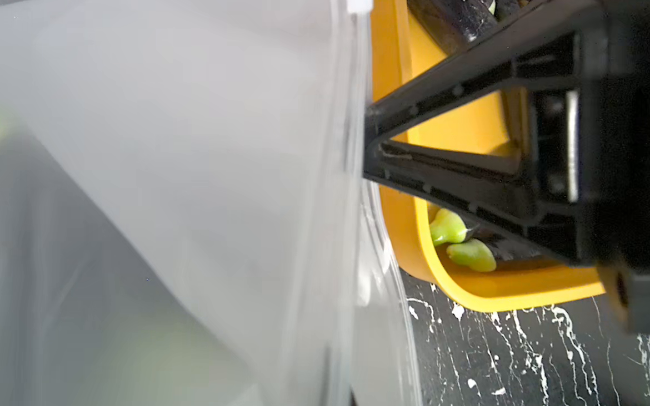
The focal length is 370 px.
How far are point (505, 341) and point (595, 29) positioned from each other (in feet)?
0.993

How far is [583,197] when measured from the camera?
91 mm

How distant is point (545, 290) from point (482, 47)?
20.5 centimetres

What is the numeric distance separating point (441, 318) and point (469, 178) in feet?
0.699

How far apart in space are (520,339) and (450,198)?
272 mm

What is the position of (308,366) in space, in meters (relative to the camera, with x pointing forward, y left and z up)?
(0.101, 0.004, -0.038)

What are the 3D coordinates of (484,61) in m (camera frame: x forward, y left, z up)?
(0.093, -0.041, 0.034)

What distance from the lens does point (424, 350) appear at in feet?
0.962

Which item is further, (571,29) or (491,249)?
(491,249)

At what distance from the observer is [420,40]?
0.304 meters

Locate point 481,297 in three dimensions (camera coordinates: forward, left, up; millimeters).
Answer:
(229, -92, -51)

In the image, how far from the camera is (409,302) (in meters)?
0.290

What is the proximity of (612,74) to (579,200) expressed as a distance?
1.12 inches

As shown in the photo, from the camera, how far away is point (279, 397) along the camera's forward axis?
0.607 ft

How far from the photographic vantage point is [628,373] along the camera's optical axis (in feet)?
1.277

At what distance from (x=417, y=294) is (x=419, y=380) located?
57 mm

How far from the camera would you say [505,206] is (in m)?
0.107

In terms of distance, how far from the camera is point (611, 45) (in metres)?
0.076

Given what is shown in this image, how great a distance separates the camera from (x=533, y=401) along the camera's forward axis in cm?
33.5

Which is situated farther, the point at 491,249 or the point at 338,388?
the point at 491,249
